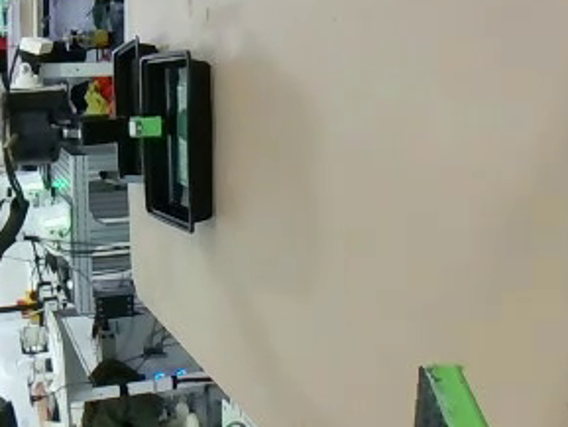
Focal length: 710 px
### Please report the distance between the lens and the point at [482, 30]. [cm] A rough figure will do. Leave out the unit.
36

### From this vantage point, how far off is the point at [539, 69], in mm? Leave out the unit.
325

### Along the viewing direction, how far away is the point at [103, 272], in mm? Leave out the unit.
2751

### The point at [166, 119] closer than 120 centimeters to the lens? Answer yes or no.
Yes

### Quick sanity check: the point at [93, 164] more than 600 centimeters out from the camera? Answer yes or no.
No

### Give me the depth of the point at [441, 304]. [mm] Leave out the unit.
409

